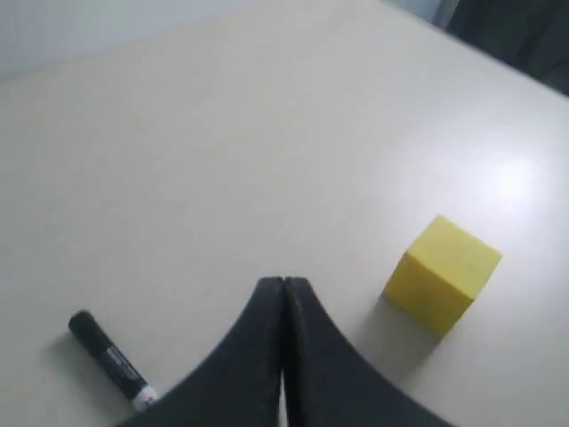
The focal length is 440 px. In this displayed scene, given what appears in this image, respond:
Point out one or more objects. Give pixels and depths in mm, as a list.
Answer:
- marker [111,360]: 310 mm

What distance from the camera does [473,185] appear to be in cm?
52.7

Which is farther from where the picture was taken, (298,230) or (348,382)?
(298,230)

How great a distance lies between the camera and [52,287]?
352 mm

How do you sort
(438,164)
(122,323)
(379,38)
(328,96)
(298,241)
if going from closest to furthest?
1. (122,323)
2. (298,241)
3. (438,164)
4. (328,96)
5. (379,38)

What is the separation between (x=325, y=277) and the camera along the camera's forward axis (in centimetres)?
39.7

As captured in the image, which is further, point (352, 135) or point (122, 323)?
point (352, 135)

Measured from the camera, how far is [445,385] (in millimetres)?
341

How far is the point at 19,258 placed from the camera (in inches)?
14.42

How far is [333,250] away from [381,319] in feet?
0.258

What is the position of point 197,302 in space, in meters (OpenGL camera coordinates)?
(-0.070, -0.090, -0.360)

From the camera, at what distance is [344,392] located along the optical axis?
2.65 inches

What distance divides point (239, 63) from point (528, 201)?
428 mm

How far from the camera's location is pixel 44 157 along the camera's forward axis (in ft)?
1.486

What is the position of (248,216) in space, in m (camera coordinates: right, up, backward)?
(-0.034, -0.023, -0.436)

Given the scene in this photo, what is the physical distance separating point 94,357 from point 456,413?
0.266m

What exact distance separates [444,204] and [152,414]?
478 mm

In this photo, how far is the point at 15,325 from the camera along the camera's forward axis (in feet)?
1.072
